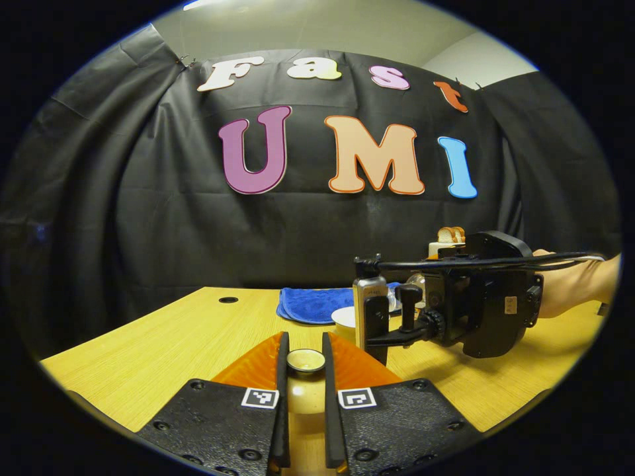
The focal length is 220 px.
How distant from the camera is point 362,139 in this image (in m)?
0.630

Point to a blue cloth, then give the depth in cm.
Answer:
(313, 304), 42.1 cm

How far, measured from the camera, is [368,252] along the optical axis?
65.6cm

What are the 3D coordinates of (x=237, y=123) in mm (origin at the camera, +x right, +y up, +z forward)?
(-269, 456, 596)

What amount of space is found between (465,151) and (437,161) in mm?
218

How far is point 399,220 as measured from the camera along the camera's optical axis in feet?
2.149

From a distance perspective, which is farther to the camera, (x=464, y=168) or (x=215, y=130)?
(x=464, y=168)

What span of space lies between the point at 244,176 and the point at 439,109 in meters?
0.930

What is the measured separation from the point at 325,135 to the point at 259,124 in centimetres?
22.9

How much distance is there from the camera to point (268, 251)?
637mm

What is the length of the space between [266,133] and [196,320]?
584 millimetres

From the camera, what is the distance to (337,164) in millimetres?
627

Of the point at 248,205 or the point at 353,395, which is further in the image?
the point at 248,205

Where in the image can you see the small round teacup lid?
(305, 360)

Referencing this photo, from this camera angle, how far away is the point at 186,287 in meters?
0.593

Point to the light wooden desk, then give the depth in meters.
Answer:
[181, 337], 0.260 meters

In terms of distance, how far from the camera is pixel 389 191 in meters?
0.648

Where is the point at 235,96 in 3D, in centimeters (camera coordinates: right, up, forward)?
(-31.0, 63.6, 60.4)

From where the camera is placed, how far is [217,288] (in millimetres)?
624

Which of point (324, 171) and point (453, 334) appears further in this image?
point (324, 171)
